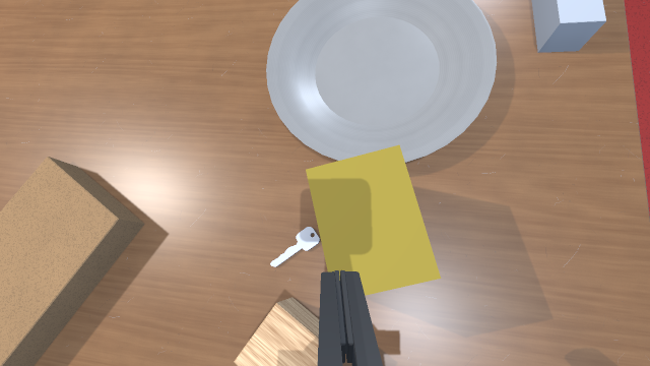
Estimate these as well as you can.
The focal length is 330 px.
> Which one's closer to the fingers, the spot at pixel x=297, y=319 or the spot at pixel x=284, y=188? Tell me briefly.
It's the spot at pixel x=297, y=319.
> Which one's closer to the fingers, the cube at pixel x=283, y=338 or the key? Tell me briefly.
It's the cube.
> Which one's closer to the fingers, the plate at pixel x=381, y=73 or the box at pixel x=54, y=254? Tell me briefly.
It's the plate.
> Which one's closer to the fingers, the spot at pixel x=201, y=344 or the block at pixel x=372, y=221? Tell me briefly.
It's the block at pixel x=372, y=221.
